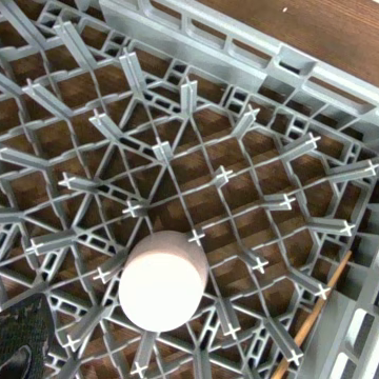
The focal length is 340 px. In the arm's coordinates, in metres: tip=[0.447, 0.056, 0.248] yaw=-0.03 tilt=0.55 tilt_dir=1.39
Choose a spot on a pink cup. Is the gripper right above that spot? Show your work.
Pink cup: pixel (163, 279)
Where the gripper would land: (198, 250)
Offset right in the image: about -0.025 m
Offset up in the image: about -0.017 m
Image right, in the arm's axes = (cos(yaw), sin(yaw)) = (cos(-0.03), sin(-0.03)) = (1.000, -0.030)
Image up, in the arm's axes = (-sin(yaw), cos(yaw)) = (0.030, 1.000)
Move = offset right * image right + offset up * image up = -0.025 * (1.000, -0.030) + (-0.017) * (0.030, 1.000) = (-0.026, -0.016) m
New position = tip + move = (0.447, 0.056) + (-0.026, -0.016) = (0.421, 0.040) m
Length of the move = sqrt((-0.026)^2 + (-0.016)^2) = 0.031 m
Lined up (within 0.02 m)? 0.031 >= 0.02, so no
